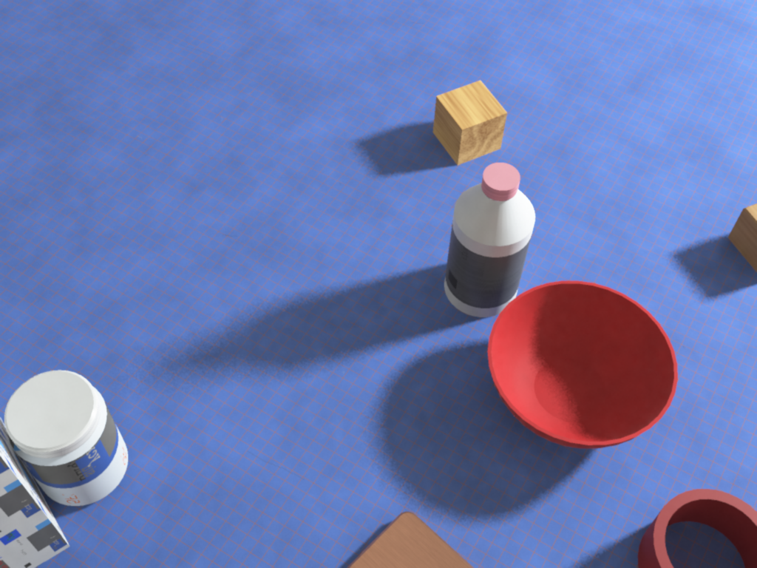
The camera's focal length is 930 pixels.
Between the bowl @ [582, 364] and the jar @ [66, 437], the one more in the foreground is the jar.
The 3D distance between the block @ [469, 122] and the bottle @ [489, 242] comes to 20.4 cm.
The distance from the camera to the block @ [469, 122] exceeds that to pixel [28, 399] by 24.1 cm.
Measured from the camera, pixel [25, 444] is 66.6 cm away.
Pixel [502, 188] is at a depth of 74.1 cm.
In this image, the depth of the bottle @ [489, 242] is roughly 76.8 cm.
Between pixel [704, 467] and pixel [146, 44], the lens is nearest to pixel [704, 467].
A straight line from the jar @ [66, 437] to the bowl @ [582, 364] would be 43.8 cm long.
